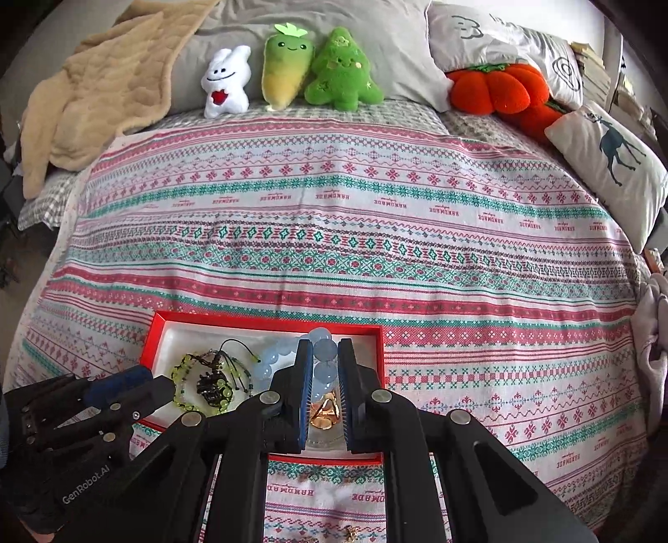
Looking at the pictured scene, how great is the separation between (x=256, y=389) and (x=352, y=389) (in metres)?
0.113

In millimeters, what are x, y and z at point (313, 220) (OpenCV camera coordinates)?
(-15, -69, 280)

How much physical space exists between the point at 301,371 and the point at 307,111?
53.5cm

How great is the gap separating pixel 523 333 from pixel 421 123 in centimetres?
45.4

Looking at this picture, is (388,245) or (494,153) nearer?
(388,245)

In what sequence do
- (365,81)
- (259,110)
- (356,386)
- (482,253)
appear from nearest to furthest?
(356,386), (482,253), (365,81), (259,110)

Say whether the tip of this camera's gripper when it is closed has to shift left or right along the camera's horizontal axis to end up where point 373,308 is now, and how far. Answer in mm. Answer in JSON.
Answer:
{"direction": "right", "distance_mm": 41}

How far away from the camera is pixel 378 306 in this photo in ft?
0.764

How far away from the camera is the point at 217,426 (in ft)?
0.214

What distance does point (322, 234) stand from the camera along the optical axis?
269mm

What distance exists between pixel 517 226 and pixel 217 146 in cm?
47.0

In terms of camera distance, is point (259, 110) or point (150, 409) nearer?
point (150, 409)

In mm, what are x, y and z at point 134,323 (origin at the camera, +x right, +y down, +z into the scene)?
(-203, 43, 213)

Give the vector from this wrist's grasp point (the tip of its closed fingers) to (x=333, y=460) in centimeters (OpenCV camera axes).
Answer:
(0.3, 6.9, -0.4)

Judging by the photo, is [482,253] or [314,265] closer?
[314,265]

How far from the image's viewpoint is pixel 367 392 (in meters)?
0.080

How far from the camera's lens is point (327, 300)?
0.780 feet

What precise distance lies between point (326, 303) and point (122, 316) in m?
0.230

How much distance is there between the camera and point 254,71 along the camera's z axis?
430 millimetres

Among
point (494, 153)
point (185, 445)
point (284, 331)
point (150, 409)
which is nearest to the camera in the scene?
point (185, 445)

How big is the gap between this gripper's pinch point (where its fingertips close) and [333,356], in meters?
0.013

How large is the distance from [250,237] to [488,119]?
26.95 inches

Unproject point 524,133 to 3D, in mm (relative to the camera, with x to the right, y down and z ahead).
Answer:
(546, -411, 462)

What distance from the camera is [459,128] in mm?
491

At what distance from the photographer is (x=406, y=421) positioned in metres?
0.064

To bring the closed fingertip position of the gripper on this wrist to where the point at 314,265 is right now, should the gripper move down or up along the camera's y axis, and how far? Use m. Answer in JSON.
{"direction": "up", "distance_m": 0.053}

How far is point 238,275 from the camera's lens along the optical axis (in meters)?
0.252
